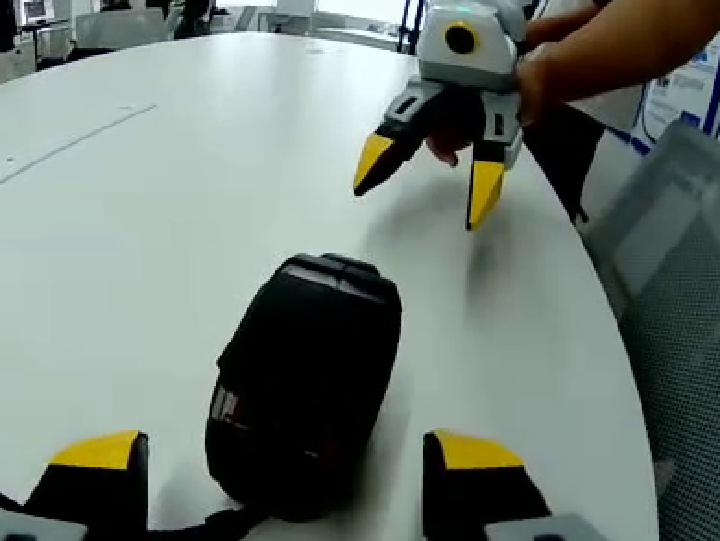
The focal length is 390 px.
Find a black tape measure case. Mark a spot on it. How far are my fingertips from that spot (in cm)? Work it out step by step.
Where the fingertips would meet: pixel (315, 442), depth ≈ 11.6 cm
Black tape measure case: pixel (305, 364), depth ≈ 8.9 cm
Ahead = object depth - fingertip depth = 8.9 - 11.6 = -2.7 cm
Right of the fingertips ≈ -0.3 cm
Down from the fingertips ≈ -3.4 cm
Straight-line distance = √(ahead² + right² + down²) = √((-2.7)² + (-0.3)² + (-3.4)²) = 4.4 cm
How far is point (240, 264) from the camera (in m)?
0.245
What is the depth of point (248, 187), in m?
0.329
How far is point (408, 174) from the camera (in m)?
0.400
